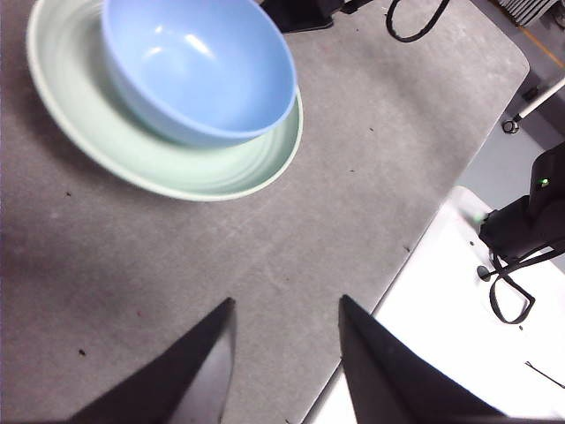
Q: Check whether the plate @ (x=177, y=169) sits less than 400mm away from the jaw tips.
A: Yes.
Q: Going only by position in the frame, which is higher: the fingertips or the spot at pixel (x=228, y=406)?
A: The fingertips.
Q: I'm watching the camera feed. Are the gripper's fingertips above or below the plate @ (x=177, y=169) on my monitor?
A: Below.
